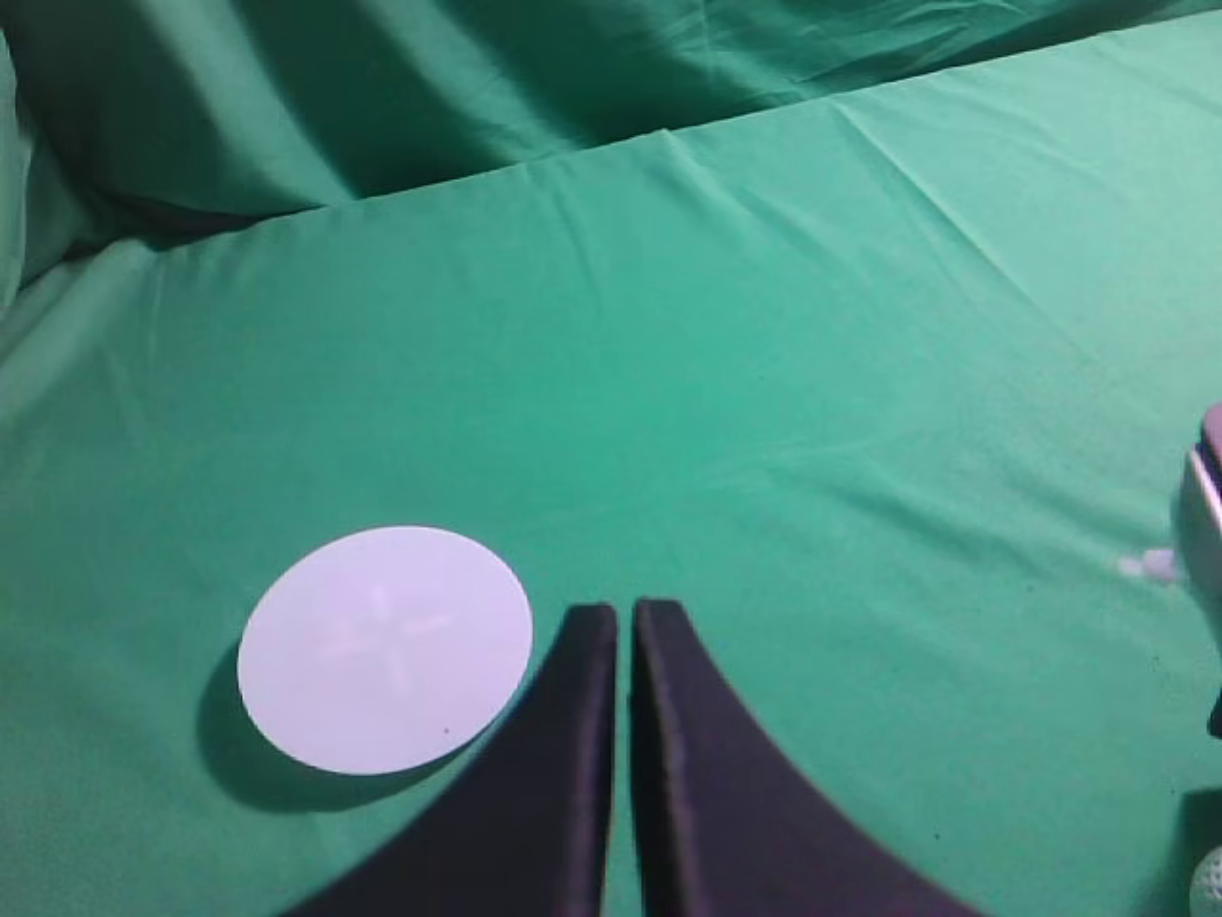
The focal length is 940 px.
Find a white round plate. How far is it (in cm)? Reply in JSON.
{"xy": [384, 650], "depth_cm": 38.7}
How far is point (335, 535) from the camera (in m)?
0.45
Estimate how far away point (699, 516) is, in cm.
42.9
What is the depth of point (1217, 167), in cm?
58.7
